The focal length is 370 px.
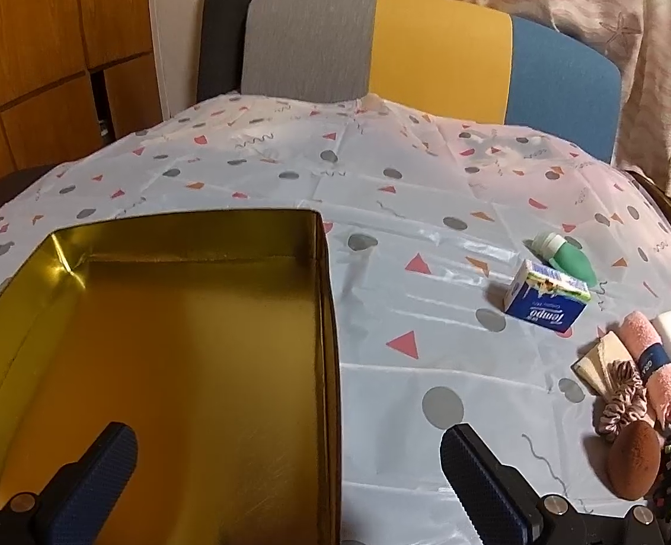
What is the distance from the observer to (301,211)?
305 millimetres

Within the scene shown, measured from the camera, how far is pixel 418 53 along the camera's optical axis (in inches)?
32.60

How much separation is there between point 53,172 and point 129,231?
0.454 metres

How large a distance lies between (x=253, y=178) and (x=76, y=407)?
0.359 m

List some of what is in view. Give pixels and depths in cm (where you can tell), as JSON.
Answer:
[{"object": "blue tissue pack", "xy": [548, 303], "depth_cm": 28.5}, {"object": "brown sponge", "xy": [637, 466]}, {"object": "green bottle", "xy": [565, 256], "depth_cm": 35.7}, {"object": "pink rolled towel", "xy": [653, 366]}, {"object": "shallow gold tin tray", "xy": [326, 353]}]

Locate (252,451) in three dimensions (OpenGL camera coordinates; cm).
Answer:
(-4.7, -10.4, -19.0)

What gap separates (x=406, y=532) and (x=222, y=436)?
123mm

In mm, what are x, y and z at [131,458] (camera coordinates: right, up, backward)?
(-61, -56, -87)

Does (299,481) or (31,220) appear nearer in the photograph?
(299,481)

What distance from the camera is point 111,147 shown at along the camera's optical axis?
0.608 meters

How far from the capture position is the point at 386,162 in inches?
22.93

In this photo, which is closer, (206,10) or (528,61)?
(528,61)

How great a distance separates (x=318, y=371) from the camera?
0.238 m

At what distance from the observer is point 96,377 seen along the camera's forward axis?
215 mm

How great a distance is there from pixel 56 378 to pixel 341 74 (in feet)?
3.127

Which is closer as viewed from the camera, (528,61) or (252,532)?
(252,532)

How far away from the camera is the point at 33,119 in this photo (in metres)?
0.691

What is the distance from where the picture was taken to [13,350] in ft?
0.708
